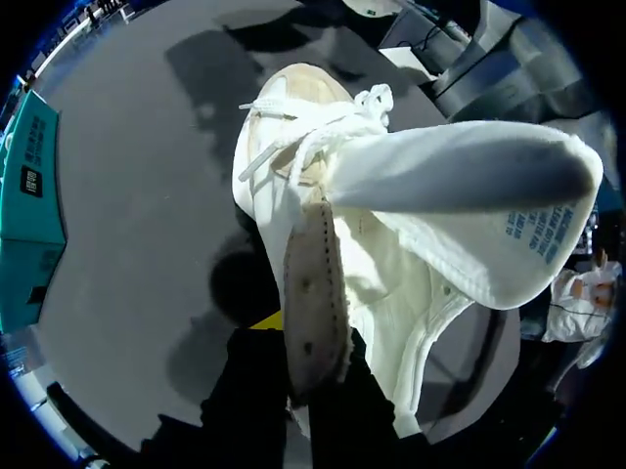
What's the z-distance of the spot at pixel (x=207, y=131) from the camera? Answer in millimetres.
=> 194 mm.
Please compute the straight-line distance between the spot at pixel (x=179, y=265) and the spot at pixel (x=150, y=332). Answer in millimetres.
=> 96 mm.
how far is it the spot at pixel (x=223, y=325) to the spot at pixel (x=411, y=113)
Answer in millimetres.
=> 370 mm.
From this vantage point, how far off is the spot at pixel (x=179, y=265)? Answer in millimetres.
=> 179 mm.
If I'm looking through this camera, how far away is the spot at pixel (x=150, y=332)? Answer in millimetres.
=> 165 mm.
